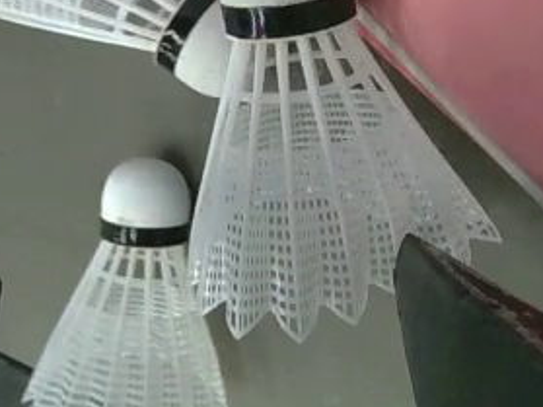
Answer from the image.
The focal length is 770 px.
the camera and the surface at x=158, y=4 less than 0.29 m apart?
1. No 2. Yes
2. Yes
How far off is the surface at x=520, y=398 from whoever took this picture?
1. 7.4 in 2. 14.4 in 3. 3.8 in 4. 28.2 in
3. 3.8 in
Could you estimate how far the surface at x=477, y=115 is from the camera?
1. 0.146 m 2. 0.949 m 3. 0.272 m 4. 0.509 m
1. 0.146 m
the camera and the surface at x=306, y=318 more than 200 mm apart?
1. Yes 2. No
2. No
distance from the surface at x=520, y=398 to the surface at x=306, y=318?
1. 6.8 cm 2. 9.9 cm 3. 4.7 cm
1. 6.8 cm
